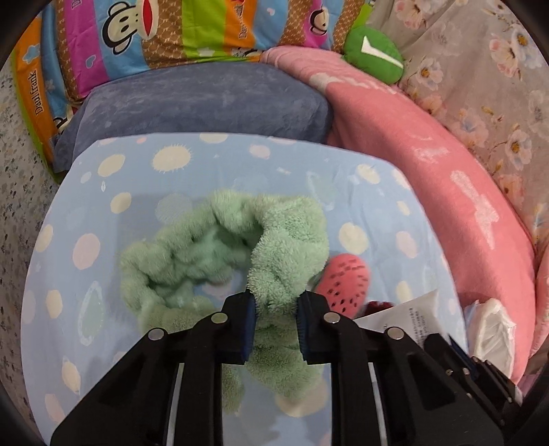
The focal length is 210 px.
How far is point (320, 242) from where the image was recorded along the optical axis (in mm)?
119

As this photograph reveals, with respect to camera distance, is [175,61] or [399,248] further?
[175,61]

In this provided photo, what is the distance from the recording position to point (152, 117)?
339 mm

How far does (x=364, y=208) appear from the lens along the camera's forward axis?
30.2 centimetres

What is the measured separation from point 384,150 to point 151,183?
1.661ft

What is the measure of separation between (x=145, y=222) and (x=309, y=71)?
26.97 inches

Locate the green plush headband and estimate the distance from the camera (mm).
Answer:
(219,254), 166 mm

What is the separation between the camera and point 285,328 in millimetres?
107

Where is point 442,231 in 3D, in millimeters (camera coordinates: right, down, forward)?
(384, 20, 373)

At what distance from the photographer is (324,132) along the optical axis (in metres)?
0.639

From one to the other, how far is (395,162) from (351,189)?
229 millimetres

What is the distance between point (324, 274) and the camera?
202 millimetres

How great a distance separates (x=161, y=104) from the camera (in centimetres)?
35.9

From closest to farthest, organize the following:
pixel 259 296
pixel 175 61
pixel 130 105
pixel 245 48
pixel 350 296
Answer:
pixel 259 296
pixel 350 296
pixel 130 105
pixel 175 61
pixel 245 48

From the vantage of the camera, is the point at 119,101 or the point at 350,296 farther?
the point at 119,101

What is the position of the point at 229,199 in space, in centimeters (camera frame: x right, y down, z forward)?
(-3.2, -1.6, 14.5)

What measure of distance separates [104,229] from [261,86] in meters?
0.551

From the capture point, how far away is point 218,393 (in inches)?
1.74
